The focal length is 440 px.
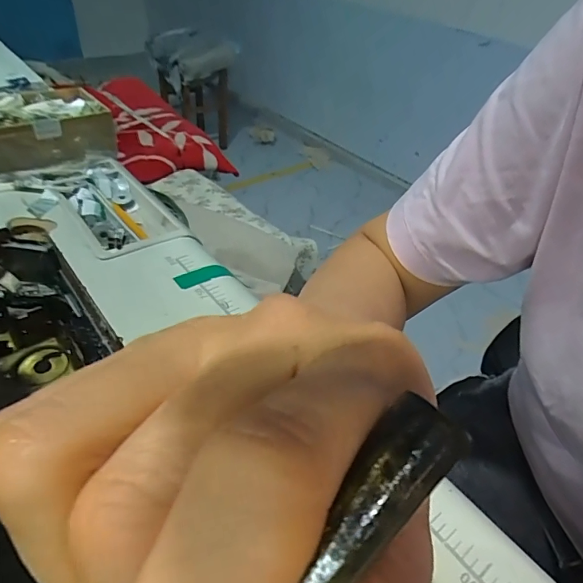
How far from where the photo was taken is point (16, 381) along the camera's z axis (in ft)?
1.201

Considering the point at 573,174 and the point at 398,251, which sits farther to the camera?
the point at 398,251

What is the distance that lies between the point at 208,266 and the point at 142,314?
0.258ft

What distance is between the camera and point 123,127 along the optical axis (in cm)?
126.3

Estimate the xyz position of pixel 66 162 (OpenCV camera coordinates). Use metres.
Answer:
(-0.241, -0.138, 0.470)

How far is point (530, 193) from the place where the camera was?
0.251 m

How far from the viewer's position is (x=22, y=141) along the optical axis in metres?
0.432

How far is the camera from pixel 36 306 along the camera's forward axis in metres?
0.390

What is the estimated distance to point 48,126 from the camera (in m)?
0.448

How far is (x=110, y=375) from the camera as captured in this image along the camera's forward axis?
0.083m

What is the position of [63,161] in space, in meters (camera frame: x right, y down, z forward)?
(-0.243, -0.139, 0.467)

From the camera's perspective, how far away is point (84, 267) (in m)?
0.347

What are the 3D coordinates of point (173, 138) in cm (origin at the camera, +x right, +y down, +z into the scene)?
(-33.5, -43.4, 124.3)

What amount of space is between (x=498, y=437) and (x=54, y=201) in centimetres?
50.4

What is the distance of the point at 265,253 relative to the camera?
96.4cm

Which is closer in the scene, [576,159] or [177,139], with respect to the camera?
[576,159]

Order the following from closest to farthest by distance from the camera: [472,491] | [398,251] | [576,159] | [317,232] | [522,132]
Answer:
[576,159], [522,132], [398,251], [472,491], [317,232]

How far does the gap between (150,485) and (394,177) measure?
2502 mm

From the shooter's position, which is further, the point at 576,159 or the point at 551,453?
the point at 551,453

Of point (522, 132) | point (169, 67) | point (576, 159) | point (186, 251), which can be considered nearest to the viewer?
point (576, 159)

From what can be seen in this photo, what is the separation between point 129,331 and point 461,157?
0.246 m

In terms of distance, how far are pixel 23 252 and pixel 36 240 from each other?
0.054 ft

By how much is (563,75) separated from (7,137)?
456 mm
